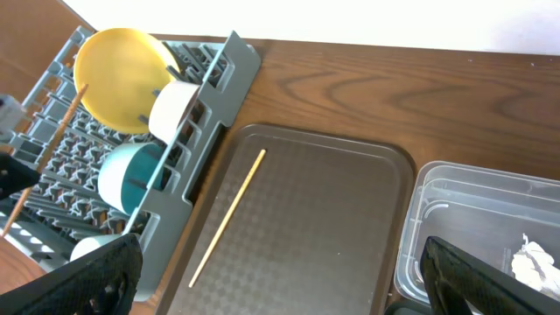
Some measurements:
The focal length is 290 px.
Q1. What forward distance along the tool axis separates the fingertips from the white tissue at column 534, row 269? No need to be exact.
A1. I'd say 6 inches.

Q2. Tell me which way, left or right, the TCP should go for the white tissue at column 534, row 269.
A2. From what I can see, right.

